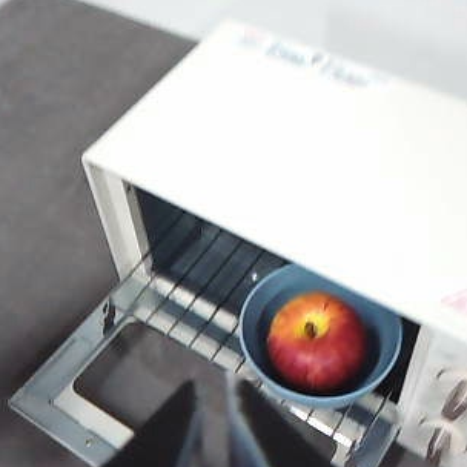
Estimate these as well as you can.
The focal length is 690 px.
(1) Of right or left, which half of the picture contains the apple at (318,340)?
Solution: right
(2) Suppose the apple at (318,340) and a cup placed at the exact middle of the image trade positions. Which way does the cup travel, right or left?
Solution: right
